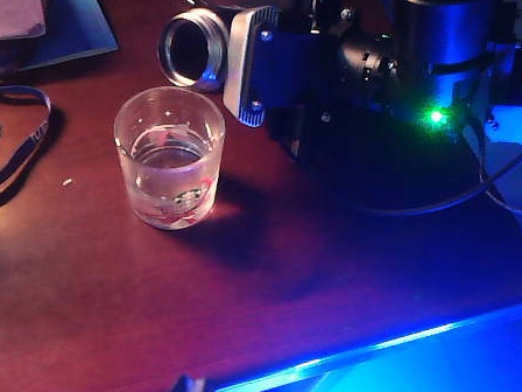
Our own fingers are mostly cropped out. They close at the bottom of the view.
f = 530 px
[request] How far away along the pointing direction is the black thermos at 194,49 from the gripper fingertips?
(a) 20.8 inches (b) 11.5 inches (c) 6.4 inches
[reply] b
